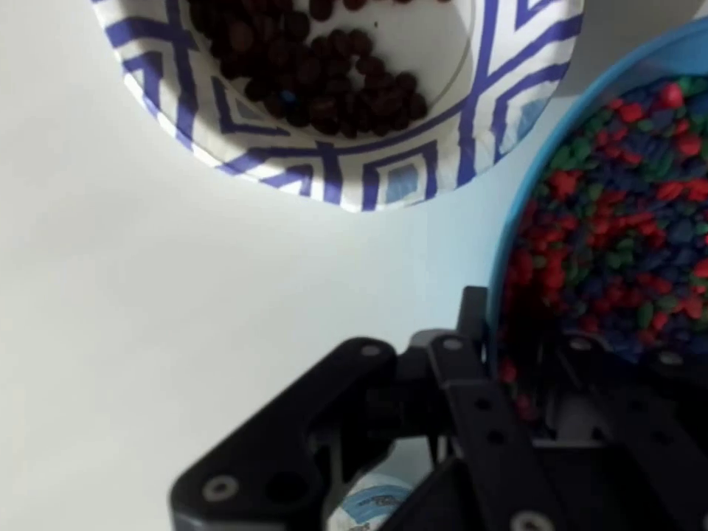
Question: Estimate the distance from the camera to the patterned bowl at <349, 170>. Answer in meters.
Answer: 0.168 metres

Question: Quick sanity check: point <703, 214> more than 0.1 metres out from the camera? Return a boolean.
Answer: true

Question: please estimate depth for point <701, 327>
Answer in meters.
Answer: 0.182 metres

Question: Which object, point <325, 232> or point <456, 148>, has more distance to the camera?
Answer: point <325, 232>

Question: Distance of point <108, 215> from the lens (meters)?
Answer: 0.191 metres

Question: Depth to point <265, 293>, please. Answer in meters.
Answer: 0.203 metres

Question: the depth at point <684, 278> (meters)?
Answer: 0.181 metres

